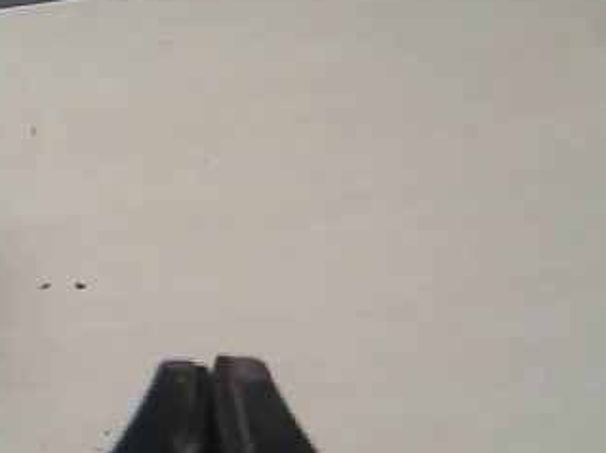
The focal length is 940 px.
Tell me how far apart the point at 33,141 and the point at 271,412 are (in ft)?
1.402

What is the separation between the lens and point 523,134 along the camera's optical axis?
475 millimetres

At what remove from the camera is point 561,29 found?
55.8 cm

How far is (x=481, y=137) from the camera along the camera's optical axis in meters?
0.475

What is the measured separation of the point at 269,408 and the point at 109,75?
0.477m

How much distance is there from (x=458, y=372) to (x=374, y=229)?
0.089m

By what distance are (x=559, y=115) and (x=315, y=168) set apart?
0.128 metres

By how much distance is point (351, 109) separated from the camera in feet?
1.653

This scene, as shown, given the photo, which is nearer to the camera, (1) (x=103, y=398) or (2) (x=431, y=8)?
(1) (x=103, y=398)

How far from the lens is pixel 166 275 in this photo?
1.336ft

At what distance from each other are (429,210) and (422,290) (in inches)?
2.11

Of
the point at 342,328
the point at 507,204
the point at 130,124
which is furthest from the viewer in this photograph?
the point at 130,124

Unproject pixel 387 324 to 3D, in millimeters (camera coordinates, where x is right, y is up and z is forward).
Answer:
(33, -38, 376)

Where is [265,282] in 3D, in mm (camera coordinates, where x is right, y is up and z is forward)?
(-16, -24, 399)

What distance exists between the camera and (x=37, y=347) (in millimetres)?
376

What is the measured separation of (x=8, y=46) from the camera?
59.2cm

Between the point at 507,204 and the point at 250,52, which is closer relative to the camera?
the point at 507,204

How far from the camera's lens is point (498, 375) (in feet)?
1.158

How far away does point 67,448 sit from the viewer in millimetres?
337

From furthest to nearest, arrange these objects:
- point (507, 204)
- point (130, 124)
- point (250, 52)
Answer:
point (250, 52) → point (130, 124) → point (507, 204)

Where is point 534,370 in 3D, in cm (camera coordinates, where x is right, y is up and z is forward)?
(8.3, -5.2, 35.4)

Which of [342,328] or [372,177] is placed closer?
[342,328]

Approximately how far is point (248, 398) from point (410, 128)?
394mm
